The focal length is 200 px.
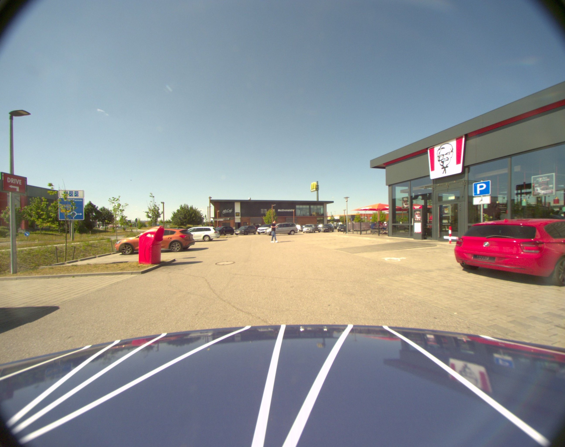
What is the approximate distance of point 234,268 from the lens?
7.53 meters

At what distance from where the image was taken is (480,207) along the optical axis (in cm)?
884

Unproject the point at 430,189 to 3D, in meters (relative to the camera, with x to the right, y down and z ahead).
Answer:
(8.98, -2.23, 12.12)

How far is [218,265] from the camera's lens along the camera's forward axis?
321 inches

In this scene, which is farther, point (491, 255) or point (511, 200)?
point (511, 200)

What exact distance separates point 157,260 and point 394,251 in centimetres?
1061

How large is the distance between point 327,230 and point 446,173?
22.7m

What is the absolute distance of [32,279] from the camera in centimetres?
667

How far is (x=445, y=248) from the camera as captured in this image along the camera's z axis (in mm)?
9918

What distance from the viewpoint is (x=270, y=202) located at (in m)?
64.3

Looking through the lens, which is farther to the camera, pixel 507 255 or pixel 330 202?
pixel 330 202

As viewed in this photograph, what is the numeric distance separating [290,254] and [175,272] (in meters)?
5.34

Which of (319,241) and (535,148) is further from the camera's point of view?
(319,241)

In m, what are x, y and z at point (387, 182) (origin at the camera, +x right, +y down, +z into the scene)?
(8.16, -3.38, 15.53)

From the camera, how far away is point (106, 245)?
21.6 m

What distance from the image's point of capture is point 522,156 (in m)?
8.44

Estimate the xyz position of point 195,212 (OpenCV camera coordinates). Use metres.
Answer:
(-19.86, -2.99, 44.90)

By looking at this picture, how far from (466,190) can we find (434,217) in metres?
2.18

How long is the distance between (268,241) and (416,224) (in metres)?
11.4

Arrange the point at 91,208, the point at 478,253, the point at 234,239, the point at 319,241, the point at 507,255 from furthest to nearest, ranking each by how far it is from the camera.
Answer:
the point at 91,208 → the point at 234,239 → the point at 319,241 → the point at 478,253 → the point at 507,255

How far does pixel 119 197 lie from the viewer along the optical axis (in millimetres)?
18930

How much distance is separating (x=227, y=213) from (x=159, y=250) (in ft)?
182

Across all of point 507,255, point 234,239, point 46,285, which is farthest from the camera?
point 234,239
